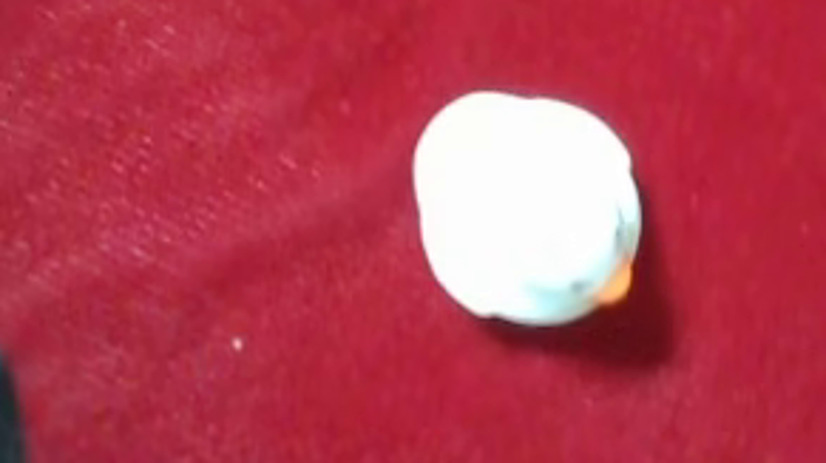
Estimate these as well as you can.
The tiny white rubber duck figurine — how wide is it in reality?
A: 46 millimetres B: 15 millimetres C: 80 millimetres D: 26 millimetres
A
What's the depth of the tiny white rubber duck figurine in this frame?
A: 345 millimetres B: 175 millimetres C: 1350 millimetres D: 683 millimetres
A
